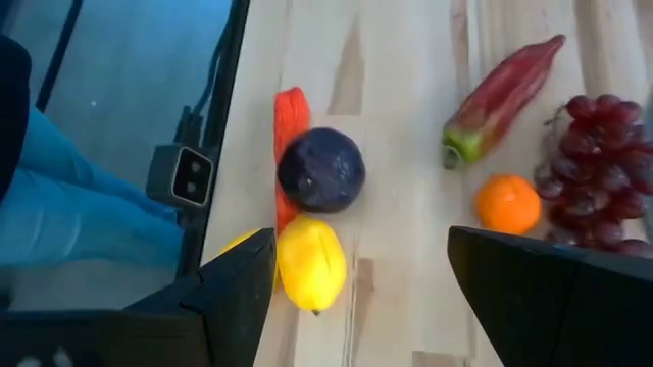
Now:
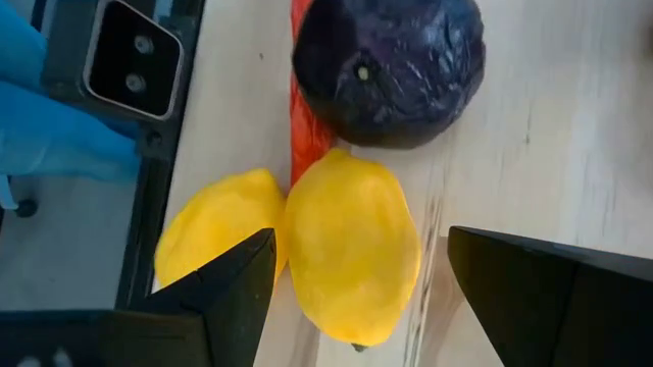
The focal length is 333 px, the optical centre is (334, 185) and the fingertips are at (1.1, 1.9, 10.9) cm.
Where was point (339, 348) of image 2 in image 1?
[307, 323]
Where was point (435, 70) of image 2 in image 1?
[339, 179]
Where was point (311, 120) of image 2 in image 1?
[286, 202]
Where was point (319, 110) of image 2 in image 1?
[291, 197]
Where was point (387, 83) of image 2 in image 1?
[320, 184]
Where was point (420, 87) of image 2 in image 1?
[335, 186]
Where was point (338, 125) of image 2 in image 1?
[300, 204]
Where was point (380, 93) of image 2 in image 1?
[317, 189]
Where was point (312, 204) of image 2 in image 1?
[289, 242]
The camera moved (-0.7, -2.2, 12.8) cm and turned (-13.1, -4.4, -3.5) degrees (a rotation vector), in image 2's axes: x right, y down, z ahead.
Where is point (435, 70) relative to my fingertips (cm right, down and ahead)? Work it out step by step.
Match in image 1: (339, 179)
Lens distortion: small
Corrected for the turn = (339, 179) rotated by (13.1, 4.4, 3.5) degrees = (368, 102)
Parallax in x = 368 - 435 = -67 px
Pixels from centre = 368 - 334 = 34 px
Depth = (focal length · move right - pixels from centre · move ahead) / parallax = (333 · (-0.7) - 34 · 12.8) / (-67) = (-233.1 - 435.2) / (-67) = -668.3 / (-67) = 10.0 cm
Right of the camera = (x - centre x) · depth / focal length = (435 - 334) · 10.0 / 333 = 3.0 cm
Down from the camera = (y - centre y) · depth / focal length = (70 - 185) · 10.0 / 333 = -3.5 cm
From the fingertips = (right, down, depth) - fingertips = (3.0, -3.5, 10.0) - (1.1, 1.9, 10.9) = (1.9, -5.4, -0.9) cm
Would closing now pinch that exact spot? no
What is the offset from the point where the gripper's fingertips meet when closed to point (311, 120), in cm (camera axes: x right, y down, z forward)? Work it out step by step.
Match in image 1: (286, 202)
Lens distortion: small
Corrected for the turn = (286, 202) rotated by (13.1, 4.4, 3.5) degrees = (313, 123)
Parallax in y = 123 - 120 = 3 px, too small to triangulate
Estimated depth ≈ 14.2 cm
Right of the camera = (x - centre x) · depth / focal length = (311 - 334) · 14.2 / 333 = -1.0 cm
Down from the camera = (y - centre y) · depth / focal length = (120 - 185) · 14.2 / 333 = -2.8 cm
From the fingertips = (right, down, depth) - fingertips = (-1.0, -2.8, 14.2) - (1.1, 1.9, 10.9) = (-2.1, -4.7, 3.3) cm
Would closing now pinch that exact spot? no
